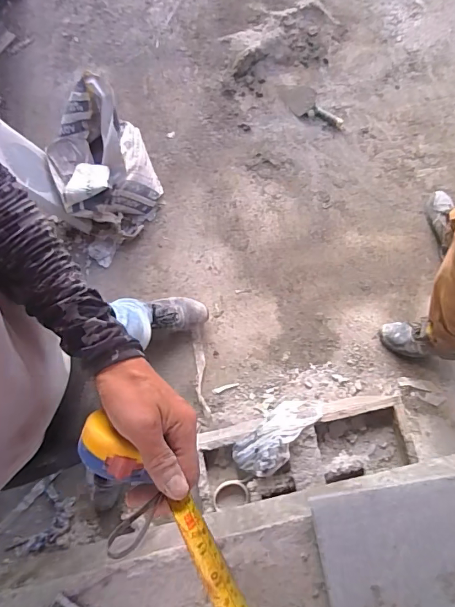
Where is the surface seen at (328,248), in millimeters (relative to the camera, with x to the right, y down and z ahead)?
(396, -217, 1605)

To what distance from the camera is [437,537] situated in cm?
58.6

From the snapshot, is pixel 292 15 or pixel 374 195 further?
pixel 292 15

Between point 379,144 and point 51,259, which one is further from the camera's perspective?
point 379,144

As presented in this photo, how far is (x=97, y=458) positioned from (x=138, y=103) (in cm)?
178.7

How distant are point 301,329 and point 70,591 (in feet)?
3.56

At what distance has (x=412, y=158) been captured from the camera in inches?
68.55

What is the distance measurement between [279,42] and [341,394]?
152.6 cm

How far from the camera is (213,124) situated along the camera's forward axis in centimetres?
176.1

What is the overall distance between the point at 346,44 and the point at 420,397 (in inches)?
62.60

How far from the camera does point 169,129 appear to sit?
5.839 feet

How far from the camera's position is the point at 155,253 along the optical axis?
1.58 metres

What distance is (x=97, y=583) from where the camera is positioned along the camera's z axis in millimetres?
603

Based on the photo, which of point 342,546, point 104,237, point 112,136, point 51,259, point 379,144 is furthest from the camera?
point 379,144

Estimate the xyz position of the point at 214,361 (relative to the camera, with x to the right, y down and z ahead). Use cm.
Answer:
(-4.7, 21.0, 147.9)

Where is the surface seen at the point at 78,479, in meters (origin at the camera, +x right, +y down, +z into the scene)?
(-0.499, 0.590, 1.374)

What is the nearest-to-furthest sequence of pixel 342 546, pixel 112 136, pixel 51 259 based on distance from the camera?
pixel 51 259
pixel 342 546
pixel 112 136

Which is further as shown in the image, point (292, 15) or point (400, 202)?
point (292, 15)

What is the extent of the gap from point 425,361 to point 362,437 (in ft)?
1.84

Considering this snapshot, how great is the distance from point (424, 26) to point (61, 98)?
169.5cm

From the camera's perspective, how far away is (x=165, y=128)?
5.860ft

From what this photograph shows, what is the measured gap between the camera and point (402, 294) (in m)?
1.56

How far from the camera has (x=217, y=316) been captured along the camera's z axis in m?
1.51
